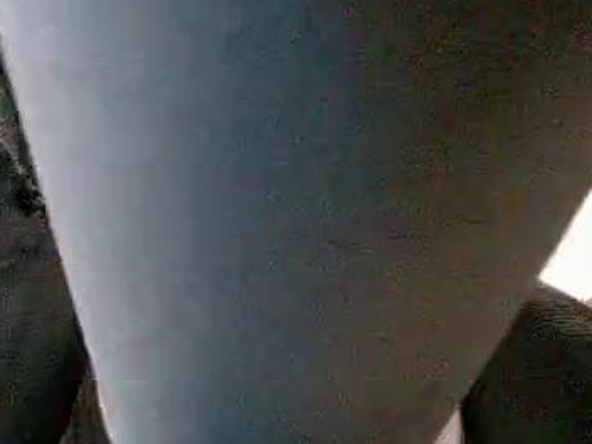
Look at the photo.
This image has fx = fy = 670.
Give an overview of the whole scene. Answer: A smooth surface that narrows toward the bottom fills most of the view, fading from pale blue-grey on the left to dark brown on the right. Dark areas flank it on both sides, and a bright white patch shows at the right edge. The image is blurry, so it isn't clear what the object is.
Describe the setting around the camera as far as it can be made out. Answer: The setting is hard to make out, with only dark areas at the sides and a bright white patch at the right edge.
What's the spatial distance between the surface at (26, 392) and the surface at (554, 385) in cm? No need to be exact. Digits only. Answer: 6
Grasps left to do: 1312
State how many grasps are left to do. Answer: 1312 grasps
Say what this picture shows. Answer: It shows a blurry close-up of a large, smooth, tapering grey surface with dark areas on either side.
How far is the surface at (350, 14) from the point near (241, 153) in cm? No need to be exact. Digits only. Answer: 1
